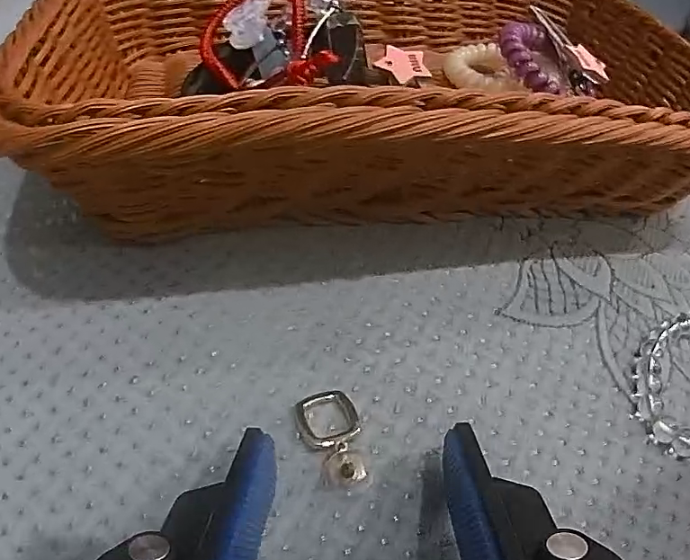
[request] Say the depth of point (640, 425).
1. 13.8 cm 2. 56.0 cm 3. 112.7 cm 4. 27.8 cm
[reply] 1.
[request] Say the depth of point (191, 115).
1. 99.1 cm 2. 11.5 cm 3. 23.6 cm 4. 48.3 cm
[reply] 2.
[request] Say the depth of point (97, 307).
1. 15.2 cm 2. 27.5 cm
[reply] 1.
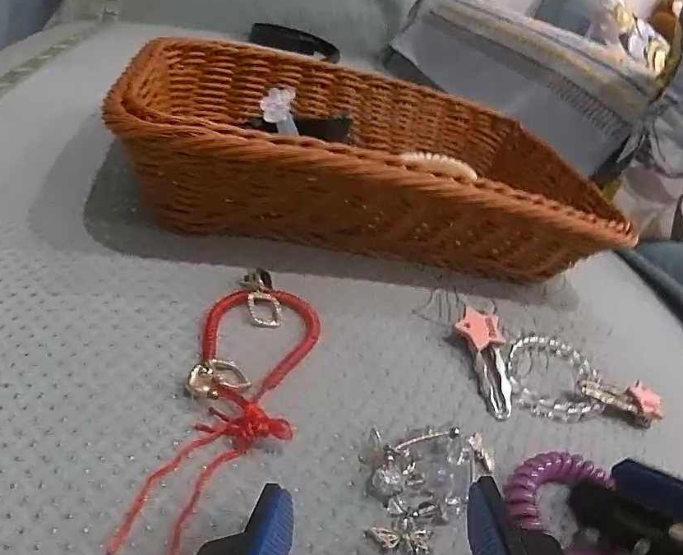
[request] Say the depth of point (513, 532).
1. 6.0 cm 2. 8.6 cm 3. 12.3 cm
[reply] 2.
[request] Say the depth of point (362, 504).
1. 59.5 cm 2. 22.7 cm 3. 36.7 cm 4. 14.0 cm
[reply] 4.
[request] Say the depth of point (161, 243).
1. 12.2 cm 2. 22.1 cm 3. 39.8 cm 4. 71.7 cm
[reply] 2.
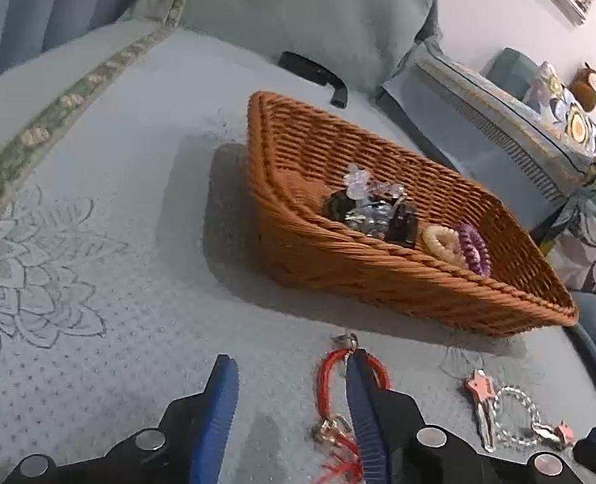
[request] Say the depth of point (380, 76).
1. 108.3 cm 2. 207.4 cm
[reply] 1.
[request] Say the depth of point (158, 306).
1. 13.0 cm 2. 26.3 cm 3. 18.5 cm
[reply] 3.
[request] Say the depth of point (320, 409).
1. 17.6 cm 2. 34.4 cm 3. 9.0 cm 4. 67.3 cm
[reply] 1.
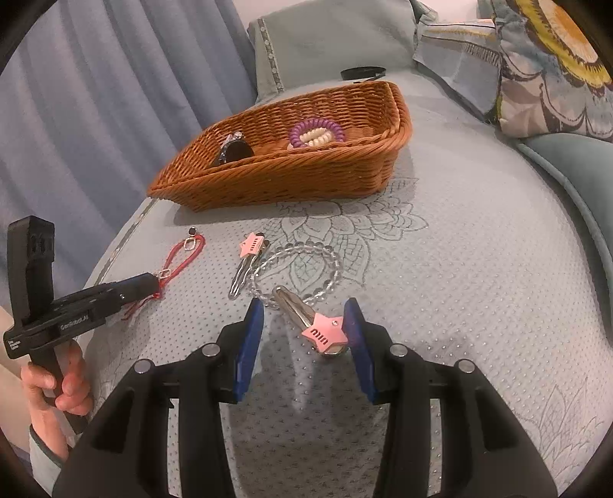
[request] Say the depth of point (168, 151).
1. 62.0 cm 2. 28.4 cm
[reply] 1.
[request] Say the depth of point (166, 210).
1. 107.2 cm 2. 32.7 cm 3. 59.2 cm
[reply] 2.
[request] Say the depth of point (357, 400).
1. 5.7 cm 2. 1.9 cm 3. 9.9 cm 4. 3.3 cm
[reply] 3.
